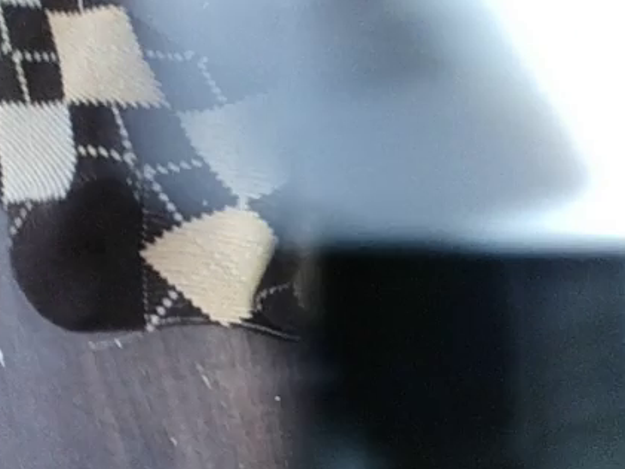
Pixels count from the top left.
Tell me the distance from the viewpoint to pixel (11, 428). [cm] Answer in a sentence. Answer: Measured from the camera, pixel (11, 428) is 14.2 cm away.
what is distance between pixel (11, 428) and pixel (51, 202)
[cm] Answer in a sentence. Answer: Pixel (51, 202) lies at a distance from pixel (11, 428) of about 7.7 cm.
Straight-line distance, pixel (230, 401) to pixel (116, 333) (cm)? Answer in a sentence. Answer: Measured point to point, pixel (230, 401) and pixel (116, 333) are 4.1 cm apart.
what depth is pixel (235, 146) at
[cm] Answer in a sentence. Answer: The distance between the camera and pixel (235, 146) comes out to 15.1 cm.
Where along the depth axis is pixel (101, 113), counting from the camera (cm)? Answer in a sentence. Answer: The range from the camera to pixel (101, 113) is 14.9 cm.
Tell me if pixel (116, 333) is beyond 10 cm from the camera. Reply YES or NO. Answer: YES
Find the distance between pixel (51, 202) and the camera. [cm] Answer in a sentence. Answer: Relative to the camera, pixel (51, 202) sits at a depth of 14.6 cm.
Estimate depth: pixel (161, 201). [cm] Answer in a sentence. Answer: The camera is separated from pixel (161, 201) by 14.9 cm.
